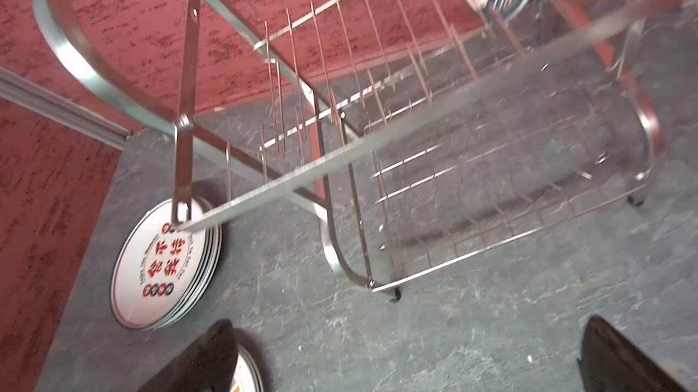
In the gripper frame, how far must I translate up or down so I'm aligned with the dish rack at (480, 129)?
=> down 12.4 centimetres
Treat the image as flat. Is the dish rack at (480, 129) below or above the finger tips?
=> above
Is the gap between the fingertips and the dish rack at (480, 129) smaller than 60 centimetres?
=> yes
